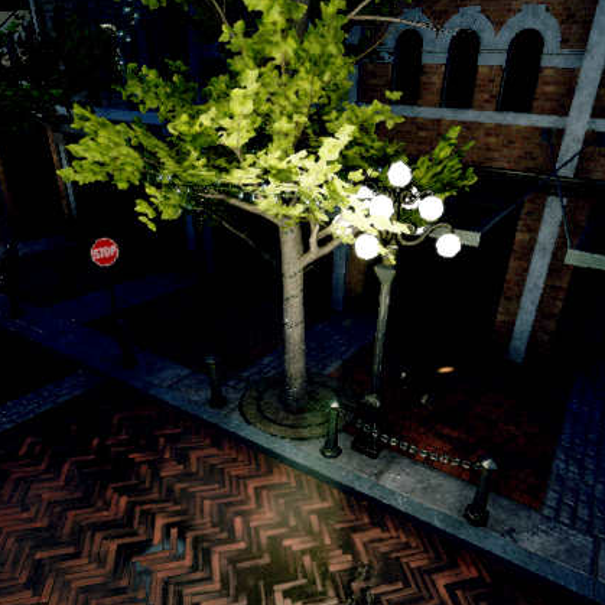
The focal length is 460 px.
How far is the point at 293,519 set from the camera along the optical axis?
5.23 meters

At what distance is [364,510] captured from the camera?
5.34 metres

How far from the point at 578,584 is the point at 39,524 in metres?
5.78

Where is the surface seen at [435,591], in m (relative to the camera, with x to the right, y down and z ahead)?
(1.35, 2.94, 4.36)

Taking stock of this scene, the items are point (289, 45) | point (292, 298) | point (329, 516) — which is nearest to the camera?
point (289, 45)

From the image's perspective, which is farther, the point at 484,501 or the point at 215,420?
the point at 215,420

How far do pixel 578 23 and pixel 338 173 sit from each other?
15.5 feet

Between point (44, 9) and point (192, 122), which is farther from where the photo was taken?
point (44, 9)

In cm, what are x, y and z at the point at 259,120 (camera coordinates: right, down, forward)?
(-35, -153, 414)

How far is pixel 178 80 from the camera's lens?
4.62 metres

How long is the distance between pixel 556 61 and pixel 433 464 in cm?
630

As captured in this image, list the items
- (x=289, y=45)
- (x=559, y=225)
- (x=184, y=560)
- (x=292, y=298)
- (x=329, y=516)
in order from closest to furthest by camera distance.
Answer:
(x=289, y=45) < (x=184, y=560) < (x=329, y=516) < (x=292, y=298) < (x=559, y=225)

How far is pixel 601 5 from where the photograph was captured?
647cm

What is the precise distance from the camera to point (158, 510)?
17.6 ft

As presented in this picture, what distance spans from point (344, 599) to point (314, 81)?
16.3ft

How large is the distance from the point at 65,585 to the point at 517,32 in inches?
368

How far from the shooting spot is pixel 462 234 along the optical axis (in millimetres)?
5697

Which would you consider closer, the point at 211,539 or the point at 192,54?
the point at 211,539

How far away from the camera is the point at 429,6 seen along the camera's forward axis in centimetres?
790

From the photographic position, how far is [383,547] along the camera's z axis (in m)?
4.84

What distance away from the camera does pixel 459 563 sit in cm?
464

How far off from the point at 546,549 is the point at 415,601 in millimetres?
1619

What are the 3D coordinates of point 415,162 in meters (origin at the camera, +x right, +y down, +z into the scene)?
(2.10, -2.53, 8.56)
